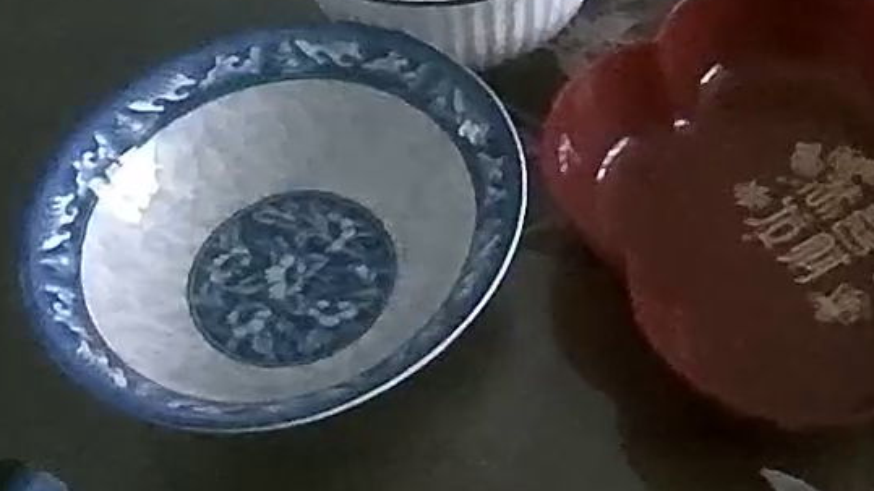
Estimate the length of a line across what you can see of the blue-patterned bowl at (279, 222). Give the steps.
Physical size ≈ 15.3 cm
Edges: (36, 329), (513, 125)
Apparent size = √((513 - 36)² + (329 - 125)²) = 519 px
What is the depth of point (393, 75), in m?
0.33
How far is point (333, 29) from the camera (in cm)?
33.3
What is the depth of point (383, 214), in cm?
32.7
